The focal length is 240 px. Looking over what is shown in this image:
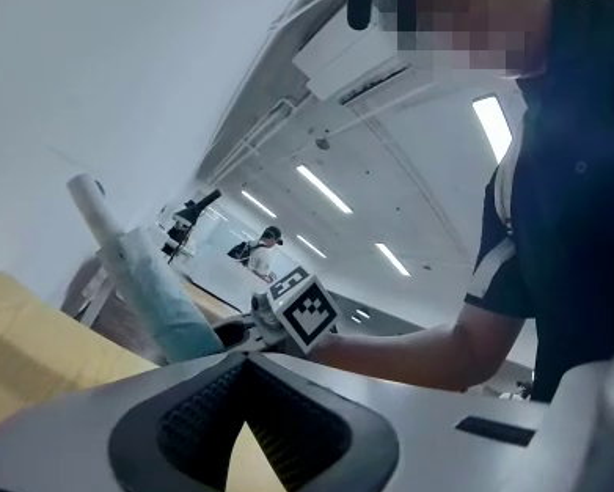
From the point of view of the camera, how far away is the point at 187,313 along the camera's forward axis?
214 mm

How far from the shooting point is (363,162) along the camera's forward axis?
3.939 metres

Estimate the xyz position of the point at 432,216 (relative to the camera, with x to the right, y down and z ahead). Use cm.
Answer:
(223.3, -50.0, 415.3)

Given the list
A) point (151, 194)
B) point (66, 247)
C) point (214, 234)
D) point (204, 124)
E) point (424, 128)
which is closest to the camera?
point (66, 247)

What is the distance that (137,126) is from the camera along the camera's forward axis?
17.75 inches

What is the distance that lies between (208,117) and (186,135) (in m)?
0.359

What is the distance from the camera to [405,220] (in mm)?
4755

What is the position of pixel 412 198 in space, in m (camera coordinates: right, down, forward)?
(1.831, -0.785, 4.078)

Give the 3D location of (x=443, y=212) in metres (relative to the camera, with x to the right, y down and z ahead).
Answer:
(2.231, -0.505, 3.776)

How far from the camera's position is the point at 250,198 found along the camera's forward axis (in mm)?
5286

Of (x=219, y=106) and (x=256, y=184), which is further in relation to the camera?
(x=256, y=184)

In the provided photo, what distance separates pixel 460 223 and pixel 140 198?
4364 millimetres

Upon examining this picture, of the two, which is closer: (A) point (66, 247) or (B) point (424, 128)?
(A) point (66, 247)

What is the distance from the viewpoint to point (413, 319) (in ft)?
18.454

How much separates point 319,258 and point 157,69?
5.662 m

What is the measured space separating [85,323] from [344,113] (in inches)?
142.76

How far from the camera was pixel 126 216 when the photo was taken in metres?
0.967

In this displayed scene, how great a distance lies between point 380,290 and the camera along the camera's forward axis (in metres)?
6.035

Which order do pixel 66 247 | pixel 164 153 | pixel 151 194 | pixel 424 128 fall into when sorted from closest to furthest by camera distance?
pixel 66 247 < pixel 164 153 < pixel 151 194 < pixel 424 128

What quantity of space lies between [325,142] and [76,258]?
293.3 cm

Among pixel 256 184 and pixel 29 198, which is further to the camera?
pixel 256 184

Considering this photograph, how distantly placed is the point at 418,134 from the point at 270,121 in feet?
6.123

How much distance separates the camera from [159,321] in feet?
0.640
